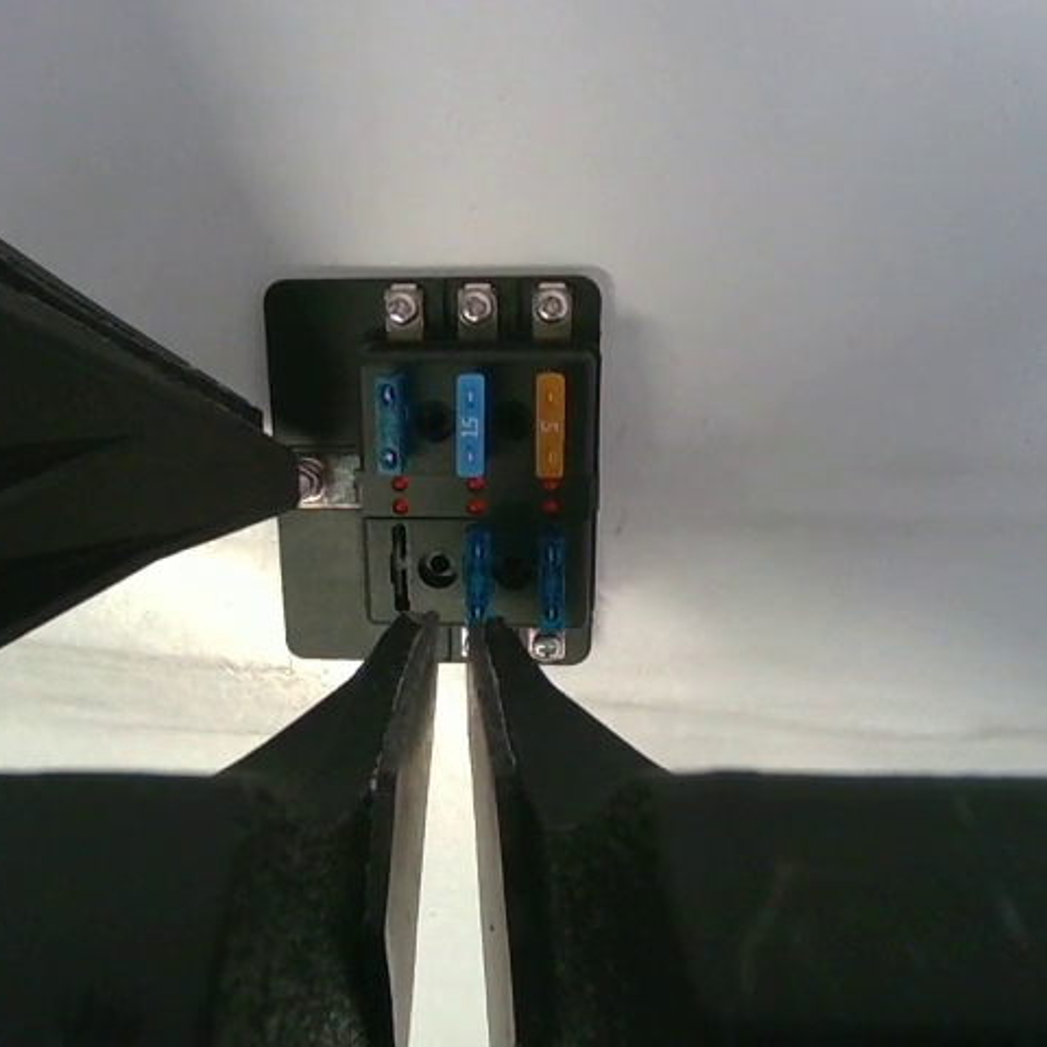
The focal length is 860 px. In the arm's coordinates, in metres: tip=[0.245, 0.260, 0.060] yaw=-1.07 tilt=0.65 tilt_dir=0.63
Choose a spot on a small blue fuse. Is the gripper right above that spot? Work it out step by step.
Small blue fuse: at (476, 535)
Where the gripper would land: (452, 587)
Offset right in the picture ≈ 0.005 m
Offset up in the picture ≈ 0.012 m
Picture right, in the arm's axes = (cos(yaw), sin(yaw)) = (cos(-1.07), sin(-1.07)) = (0.480, -0.877)
Picture up, in the arm's axes = (-sin(yaw), cos(yaw)) = (0.877, 0.480)
Move = offset right × picture right + offset up × picture up = 0.005 × (0.480, -0.877) + 0.012 × (0.877, 0.480) = (0.013, 0.001) m
New position = tip + move = (0.245, 0.260) + (0.013, 0.001) = (0.258, 0.261) m
Length of the move = √(0.013² + 0.001²) = 0.013 m
Lined up (within 0.02 m)? 0.013 < 0.02, so yes
